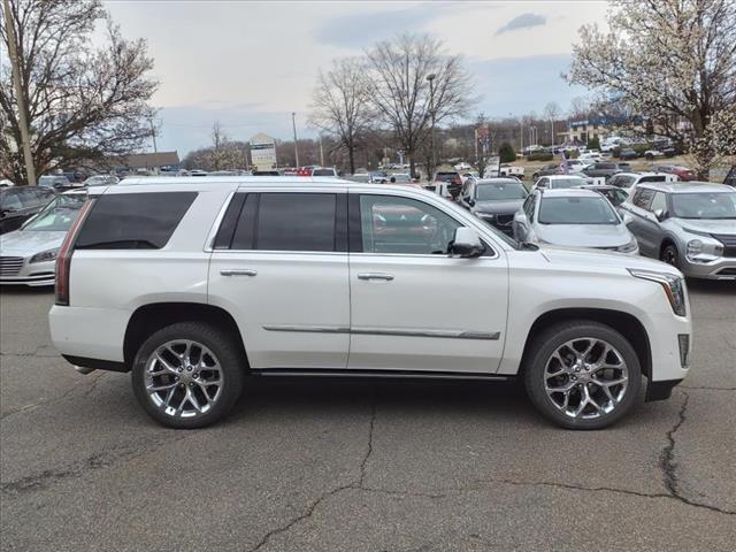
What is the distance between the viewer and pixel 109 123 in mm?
22641

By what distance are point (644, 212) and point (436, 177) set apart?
2307 centimetres

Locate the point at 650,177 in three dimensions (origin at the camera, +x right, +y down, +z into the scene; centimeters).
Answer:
(836, -291, 1805)

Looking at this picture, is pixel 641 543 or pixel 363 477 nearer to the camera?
pixel 641 543

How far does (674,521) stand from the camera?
10.3 feet

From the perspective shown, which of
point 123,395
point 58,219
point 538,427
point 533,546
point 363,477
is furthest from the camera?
point 58,219

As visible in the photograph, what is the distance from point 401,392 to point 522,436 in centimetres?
121

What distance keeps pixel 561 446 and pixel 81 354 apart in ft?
11.4

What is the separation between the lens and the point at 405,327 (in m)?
4.21

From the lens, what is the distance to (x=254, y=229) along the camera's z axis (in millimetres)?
4402

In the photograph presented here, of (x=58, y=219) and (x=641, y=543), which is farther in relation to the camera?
(x=58, y=219)

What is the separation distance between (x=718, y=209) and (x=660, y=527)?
8457mm

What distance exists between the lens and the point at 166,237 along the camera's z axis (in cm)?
443

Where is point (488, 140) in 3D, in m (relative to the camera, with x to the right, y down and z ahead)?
(8.92, -10.03, 45.28)

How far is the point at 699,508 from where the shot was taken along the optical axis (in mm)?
3250

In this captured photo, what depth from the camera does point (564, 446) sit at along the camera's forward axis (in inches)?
159

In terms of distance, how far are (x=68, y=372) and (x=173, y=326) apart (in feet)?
7.47

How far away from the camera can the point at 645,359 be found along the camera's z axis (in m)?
4.30

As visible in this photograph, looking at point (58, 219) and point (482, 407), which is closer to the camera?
point (482, 407)

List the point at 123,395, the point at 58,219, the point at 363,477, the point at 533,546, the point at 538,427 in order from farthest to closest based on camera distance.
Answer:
the point at 58,219, the point at 123,395, the point at 538,427, the point at 363,477, the point at 533,546

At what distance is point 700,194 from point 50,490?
409 inches

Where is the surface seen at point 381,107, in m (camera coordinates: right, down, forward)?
(0.84, -10.69, 38.69)

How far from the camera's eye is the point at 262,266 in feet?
14.0
